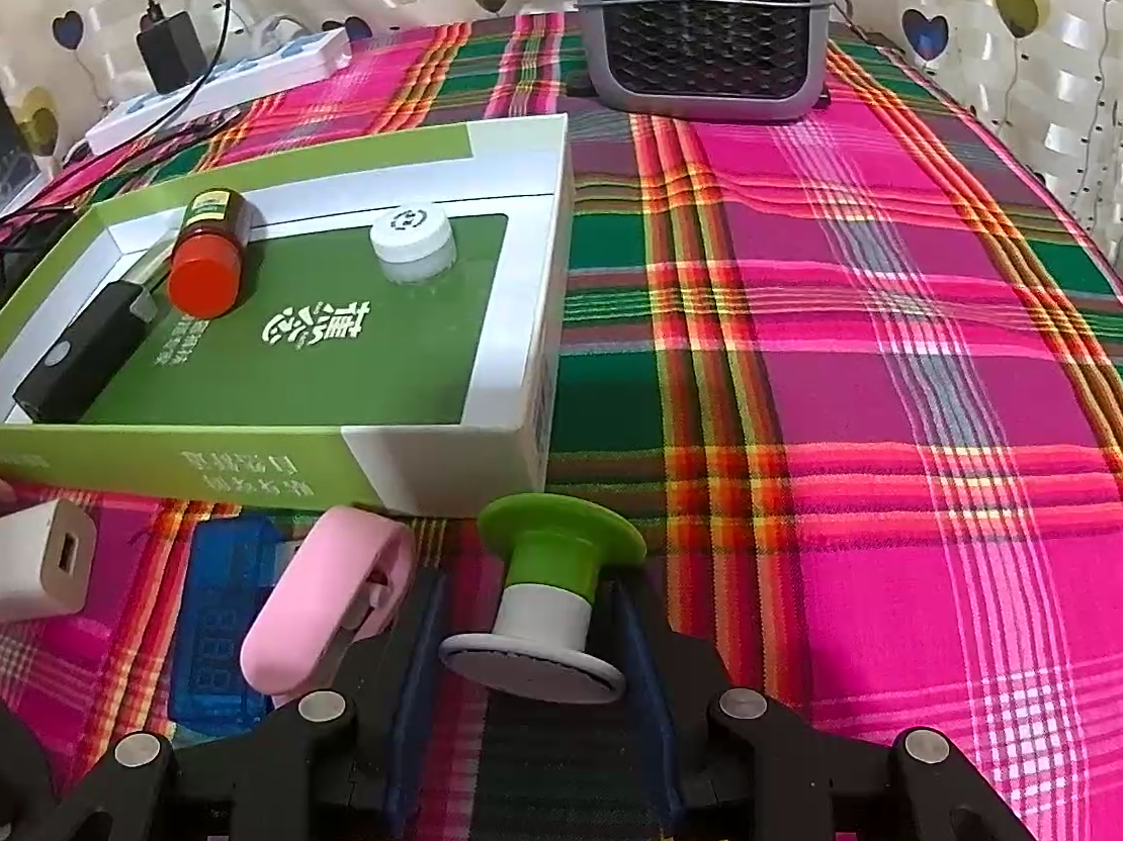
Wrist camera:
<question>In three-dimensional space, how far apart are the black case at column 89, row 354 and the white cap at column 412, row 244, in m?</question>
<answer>0.128 metres</answer>
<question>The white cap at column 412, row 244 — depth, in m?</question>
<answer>0.191 metres</answer>
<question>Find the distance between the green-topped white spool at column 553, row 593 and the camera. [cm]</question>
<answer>10.7 centimetres</answer>
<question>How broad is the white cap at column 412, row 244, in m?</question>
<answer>0.027 metres</answer>
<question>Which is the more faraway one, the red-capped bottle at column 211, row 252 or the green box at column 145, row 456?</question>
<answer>The red-capped bottle</answer>
